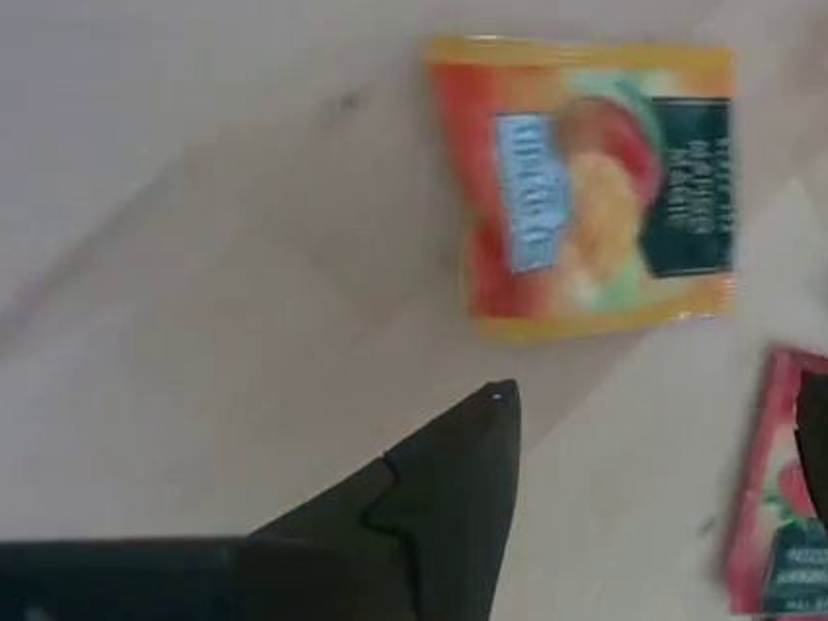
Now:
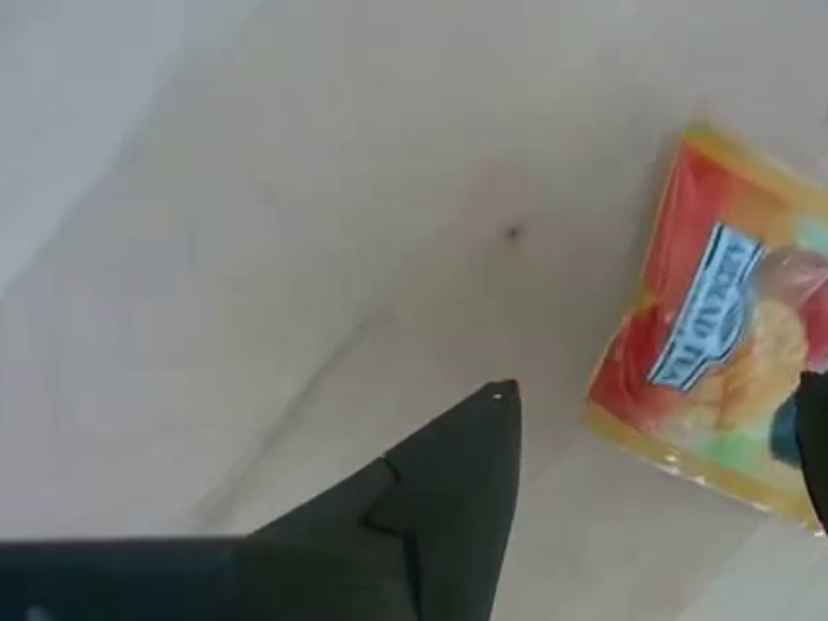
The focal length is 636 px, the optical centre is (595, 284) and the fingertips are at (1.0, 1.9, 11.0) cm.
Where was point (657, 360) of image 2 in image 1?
[512, 253]
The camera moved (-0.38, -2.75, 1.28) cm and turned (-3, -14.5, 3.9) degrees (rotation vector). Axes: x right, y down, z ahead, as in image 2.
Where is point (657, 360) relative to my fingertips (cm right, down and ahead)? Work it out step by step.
Same point in image 1: (512, 253)
Lens distortion: small
With the camera's turn undone = (512, 253) rotated by (3, 14.5, -3.9) degrees = (671, 220)
Parallax in y = 220 - 360 = -140 px
Pixels from centre = 220 - 284 = -64 px
Depth = (focal length · move down - pixels from centre · move ahead) / parallax = (636 · (-2.75) - (-64) · 1.28) / (-140) = (-1749 - (-81.92)) / (-140) = -1667.08 / (-140) = 11.9 cm
Right of the camera = (x - centre x) · depth / focal length = (657 - 595) · 11.9 / 636 = 1.2 cm
Down from the camera = (y - centre y) · depth / focal length = (360 - 284) · 11.9 / 636 = 1.4 cm
Offset = (right, down, depth) - fingertips = (1.2, 1.4, 11.9) - (1.0, 1.9, 11.0) = (0.2, -0.5, 0.9) cm
Is that point where the fingertips would close? maybe
